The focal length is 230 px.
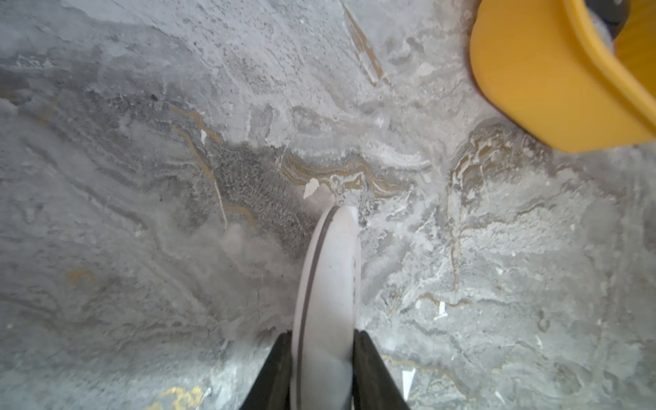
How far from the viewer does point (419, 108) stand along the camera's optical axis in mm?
156

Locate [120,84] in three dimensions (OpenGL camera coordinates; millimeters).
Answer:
(-94, 55, -107)

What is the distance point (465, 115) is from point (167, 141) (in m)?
0.190

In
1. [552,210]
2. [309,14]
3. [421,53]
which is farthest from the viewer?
[552,210]

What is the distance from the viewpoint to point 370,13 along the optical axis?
0.147 meters

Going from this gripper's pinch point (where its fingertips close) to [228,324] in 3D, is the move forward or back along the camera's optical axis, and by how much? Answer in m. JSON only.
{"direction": "forward", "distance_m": 0.022}

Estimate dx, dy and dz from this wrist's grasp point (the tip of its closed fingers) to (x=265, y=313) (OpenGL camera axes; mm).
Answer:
(-30, -1, -27)

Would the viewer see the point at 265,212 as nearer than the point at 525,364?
Yes

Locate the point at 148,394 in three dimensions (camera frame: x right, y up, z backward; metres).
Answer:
(-0.081, -0.080, -0.106)

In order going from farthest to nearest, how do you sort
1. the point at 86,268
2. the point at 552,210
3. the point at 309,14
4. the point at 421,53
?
the point at 552,210
the point at 421,53
the point at 309,14
the point at 86,268

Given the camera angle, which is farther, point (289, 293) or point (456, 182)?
point (456, 182)

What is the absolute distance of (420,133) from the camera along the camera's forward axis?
15.5 centimetres

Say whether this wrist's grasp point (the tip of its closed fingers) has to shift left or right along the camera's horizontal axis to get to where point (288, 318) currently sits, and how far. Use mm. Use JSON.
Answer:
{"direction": "left", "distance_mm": 18}

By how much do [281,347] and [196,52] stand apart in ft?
0.443

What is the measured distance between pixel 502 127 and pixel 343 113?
0.133 meters

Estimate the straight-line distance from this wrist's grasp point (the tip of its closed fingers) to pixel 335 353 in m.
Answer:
0.021

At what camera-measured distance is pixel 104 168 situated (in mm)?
104

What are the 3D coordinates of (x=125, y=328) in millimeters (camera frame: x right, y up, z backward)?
(-90, -51, -105)

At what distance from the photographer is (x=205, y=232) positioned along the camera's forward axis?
115 millimetres

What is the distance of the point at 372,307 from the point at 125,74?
0.172 metres

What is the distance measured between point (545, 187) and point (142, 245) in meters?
0.284

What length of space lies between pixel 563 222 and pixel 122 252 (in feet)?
1.020

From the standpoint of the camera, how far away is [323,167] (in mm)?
134

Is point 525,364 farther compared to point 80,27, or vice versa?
point 525,364

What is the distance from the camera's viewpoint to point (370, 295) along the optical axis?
0.140m

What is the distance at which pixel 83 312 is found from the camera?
101mm

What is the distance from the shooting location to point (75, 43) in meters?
0.103
